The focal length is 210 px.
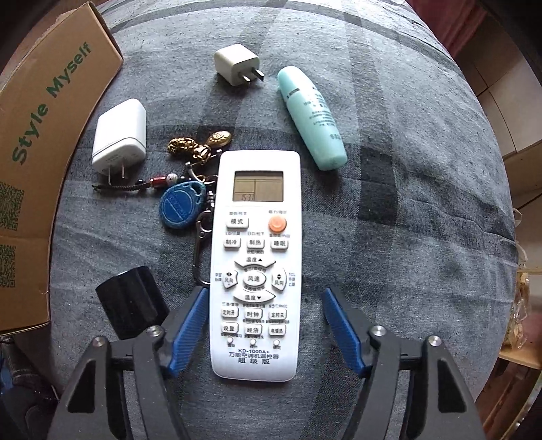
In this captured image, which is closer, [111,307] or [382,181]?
[111,307]

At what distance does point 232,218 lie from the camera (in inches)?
4.25

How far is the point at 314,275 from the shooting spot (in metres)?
0.114

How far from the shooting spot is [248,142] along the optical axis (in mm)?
126

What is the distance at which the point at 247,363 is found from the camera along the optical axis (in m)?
0.094

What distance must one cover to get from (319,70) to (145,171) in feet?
0.536

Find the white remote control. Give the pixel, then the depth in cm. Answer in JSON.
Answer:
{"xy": [256, 257], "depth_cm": 10.3}

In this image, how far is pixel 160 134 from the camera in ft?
0.417

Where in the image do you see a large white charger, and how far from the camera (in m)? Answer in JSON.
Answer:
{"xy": [120, 135], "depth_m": 0.105}

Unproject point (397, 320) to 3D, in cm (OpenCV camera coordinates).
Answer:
(8.6, 5.7, 11.0)

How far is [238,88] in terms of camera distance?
133mm

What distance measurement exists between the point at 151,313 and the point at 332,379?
0.115 m

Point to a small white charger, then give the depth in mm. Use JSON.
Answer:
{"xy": [237, 64], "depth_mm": 116}

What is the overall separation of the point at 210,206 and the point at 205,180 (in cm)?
1.9

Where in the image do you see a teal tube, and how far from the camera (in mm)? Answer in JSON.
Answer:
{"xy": [312, 118], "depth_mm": 110}

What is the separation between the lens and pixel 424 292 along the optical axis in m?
0.111

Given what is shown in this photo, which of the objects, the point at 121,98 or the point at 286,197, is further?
the point at 121,98

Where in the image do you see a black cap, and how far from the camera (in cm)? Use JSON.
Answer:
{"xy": [130, 305], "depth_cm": 8.6}

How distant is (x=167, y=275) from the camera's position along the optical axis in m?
0.113

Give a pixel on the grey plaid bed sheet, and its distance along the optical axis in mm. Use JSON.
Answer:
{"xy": [407, 220], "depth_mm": 118}

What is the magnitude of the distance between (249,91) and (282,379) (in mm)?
195

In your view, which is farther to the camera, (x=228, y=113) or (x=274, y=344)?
(x=228, y=113)

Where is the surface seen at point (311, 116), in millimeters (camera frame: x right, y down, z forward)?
(27, -72, 110)
